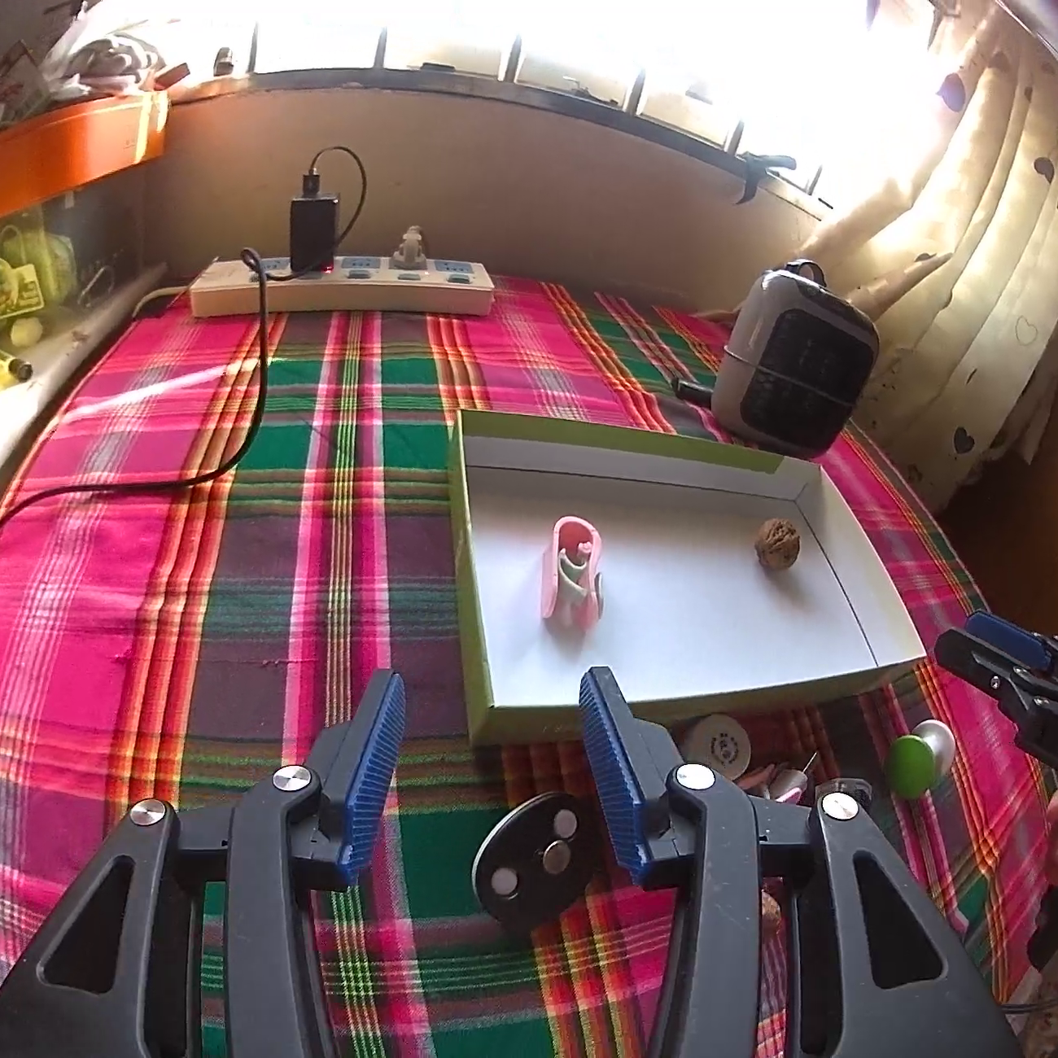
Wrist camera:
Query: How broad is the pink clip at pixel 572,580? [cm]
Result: 2.4 cm
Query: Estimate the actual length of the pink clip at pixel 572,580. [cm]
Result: 5.0 cm
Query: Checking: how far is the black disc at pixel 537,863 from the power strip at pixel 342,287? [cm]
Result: 39.1 cm
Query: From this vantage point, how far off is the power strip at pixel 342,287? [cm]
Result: 34.3 cm
